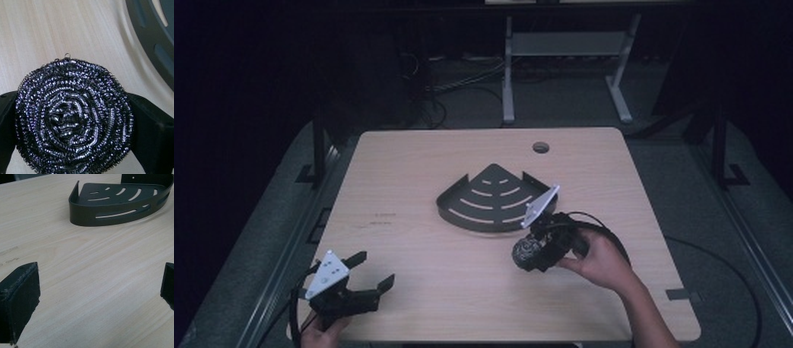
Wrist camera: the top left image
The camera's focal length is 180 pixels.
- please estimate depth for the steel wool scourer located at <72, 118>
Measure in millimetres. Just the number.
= 79
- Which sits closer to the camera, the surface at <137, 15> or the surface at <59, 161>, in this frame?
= surface at <59, 161>
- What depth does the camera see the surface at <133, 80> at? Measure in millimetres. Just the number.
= 192
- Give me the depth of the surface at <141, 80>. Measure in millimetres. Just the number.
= 193
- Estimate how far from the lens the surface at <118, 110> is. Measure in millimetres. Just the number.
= 84
